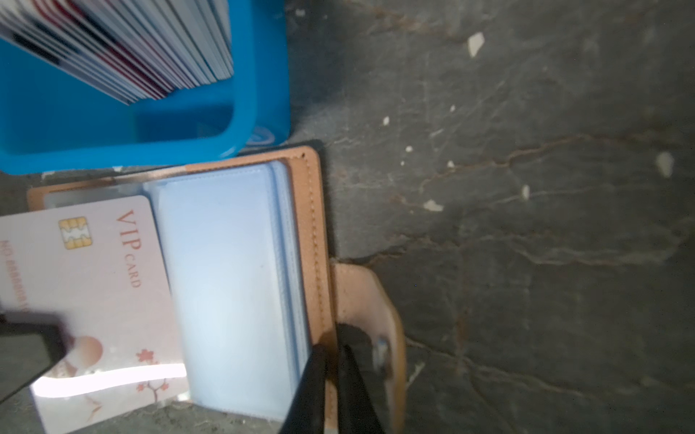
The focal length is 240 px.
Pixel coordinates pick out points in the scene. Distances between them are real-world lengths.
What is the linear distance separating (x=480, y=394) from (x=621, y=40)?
4.26 inches

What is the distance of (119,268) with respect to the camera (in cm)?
10.3

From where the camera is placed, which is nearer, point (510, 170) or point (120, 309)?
point (510, 170)

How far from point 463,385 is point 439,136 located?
8.2 centimetres

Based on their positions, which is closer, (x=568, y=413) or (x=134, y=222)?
(x=568, y=413)

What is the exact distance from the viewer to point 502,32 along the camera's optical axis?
0.239 ft

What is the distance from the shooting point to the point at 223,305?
0.10 m

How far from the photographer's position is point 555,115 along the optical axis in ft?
0.23

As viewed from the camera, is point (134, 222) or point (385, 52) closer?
point (385, 52)

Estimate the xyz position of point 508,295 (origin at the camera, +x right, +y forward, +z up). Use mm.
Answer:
(57, 80, -24)

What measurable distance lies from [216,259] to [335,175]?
0.06m

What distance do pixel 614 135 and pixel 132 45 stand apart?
0.450ft

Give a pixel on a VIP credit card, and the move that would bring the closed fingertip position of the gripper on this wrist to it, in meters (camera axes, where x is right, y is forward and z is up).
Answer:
[93,277], offset (-0.101, 0.007, 0.027)

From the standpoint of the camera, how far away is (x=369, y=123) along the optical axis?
86mm

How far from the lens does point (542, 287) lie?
0.08m

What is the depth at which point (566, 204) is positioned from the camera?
0.07m

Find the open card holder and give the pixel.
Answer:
(312, 225)

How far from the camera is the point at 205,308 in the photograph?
4.09 inches

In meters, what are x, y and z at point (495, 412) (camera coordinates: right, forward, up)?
(0.056, 0.085, -0.063)
